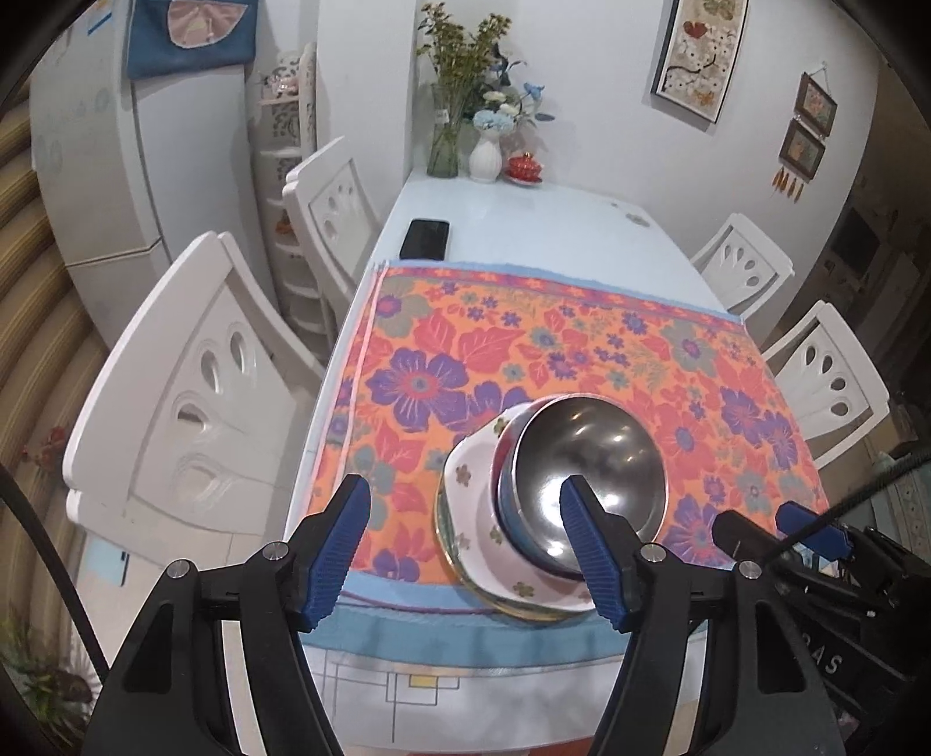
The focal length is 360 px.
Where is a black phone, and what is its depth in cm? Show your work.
Position in the image: (425, 242)
Edge pixels: (404, 238), (447, 241)
Apparent size = sqrt((447 - 404)**2 + (241 - 238)**2) = 43 px
Real size ~ 7.9 cm
Depth = focal length * real size / apparent size = 360 * 7.9 / 43 = 66.1 cm
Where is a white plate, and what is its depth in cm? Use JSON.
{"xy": [493, 563], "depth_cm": 24.9}
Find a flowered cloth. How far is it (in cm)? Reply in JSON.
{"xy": [451, 348], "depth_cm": 44.2}
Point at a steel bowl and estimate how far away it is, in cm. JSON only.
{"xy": [580, 434], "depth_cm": 23.5}
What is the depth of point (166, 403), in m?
0.24
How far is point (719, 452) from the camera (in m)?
0.39
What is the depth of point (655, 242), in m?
0.82
